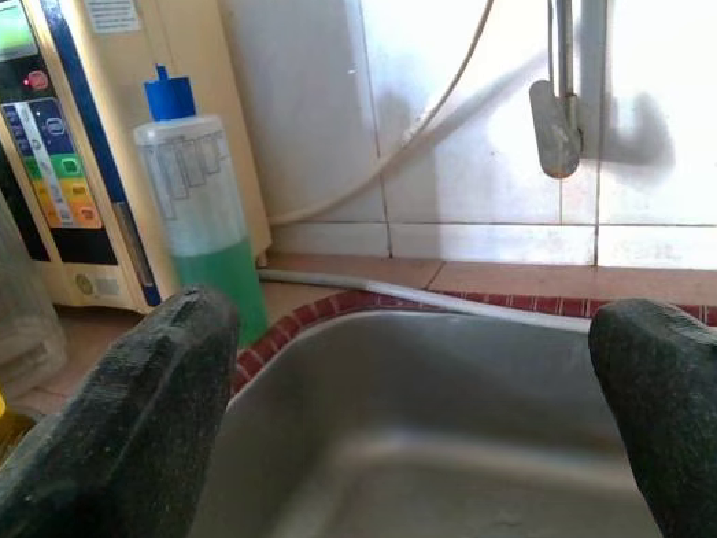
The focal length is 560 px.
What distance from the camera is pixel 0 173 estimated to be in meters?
0.45

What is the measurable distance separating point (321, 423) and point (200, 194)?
22.2 cm

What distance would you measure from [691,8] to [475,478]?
391mm

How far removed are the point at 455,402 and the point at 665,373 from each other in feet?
1.34

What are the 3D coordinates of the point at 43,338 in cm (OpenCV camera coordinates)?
(-23.5, 5.2, 41.2)

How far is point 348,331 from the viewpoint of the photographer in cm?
46.9

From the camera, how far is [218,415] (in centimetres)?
9.0

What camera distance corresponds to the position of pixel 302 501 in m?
0.45

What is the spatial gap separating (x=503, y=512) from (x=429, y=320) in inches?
6.47

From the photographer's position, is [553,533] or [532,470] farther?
[532,470]

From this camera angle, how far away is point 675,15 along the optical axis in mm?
377

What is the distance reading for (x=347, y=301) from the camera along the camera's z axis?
48.0cm

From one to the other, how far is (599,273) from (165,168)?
346 millimetres

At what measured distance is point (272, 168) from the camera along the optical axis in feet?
1.83

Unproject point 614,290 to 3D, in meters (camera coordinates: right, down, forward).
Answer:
(0.201, 0.017, 0.425)

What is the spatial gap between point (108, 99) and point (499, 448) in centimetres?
40.5

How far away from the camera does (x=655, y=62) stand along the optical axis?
15.43 inches

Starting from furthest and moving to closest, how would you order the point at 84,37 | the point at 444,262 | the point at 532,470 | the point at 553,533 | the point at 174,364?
the point at 444,262
the point at 532,470
the point at 553,533
the point at 84,37
the point at 174,364

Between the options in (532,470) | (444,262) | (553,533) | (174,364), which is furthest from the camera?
(444,262)

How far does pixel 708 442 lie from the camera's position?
2.65 inches

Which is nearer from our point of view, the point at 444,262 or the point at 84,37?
the point at 84,37

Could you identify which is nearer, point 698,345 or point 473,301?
point 698,345

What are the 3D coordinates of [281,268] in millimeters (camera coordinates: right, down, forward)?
(-76, -1, 552)
